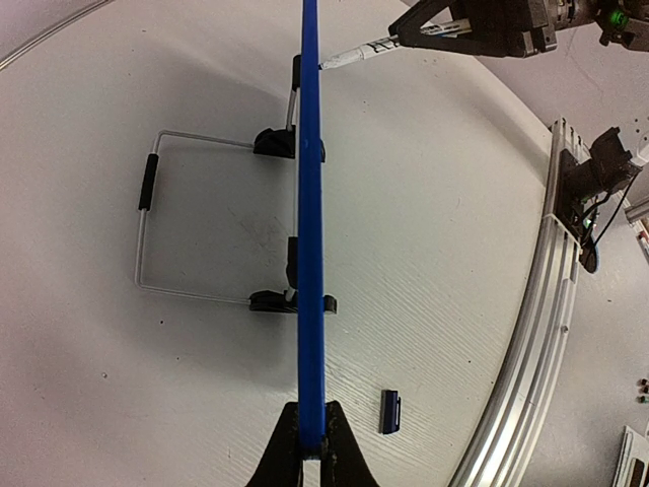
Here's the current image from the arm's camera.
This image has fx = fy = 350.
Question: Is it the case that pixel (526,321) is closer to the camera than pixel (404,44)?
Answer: no

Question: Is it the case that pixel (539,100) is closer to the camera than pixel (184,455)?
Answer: no

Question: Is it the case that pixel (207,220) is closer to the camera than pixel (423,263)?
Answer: yes

